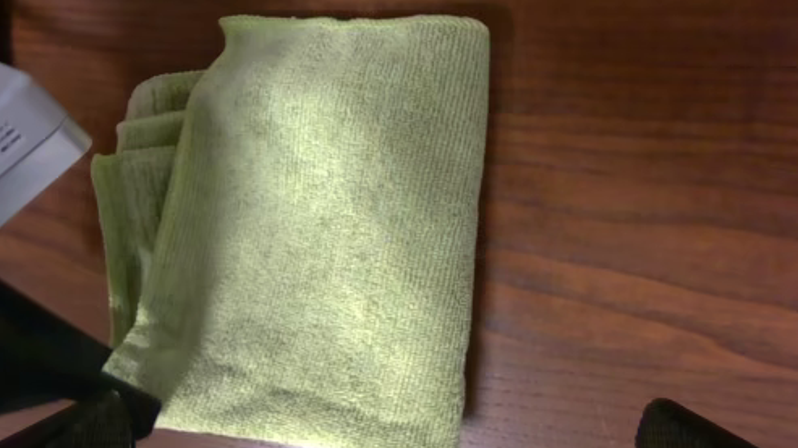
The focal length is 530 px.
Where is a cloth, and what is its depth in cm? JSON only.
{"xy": [287, 183], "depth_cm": 20.3}
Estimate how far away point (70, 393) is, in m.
0.16
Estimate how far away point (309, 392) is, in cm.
19.4
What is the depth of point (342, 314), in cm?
19.6
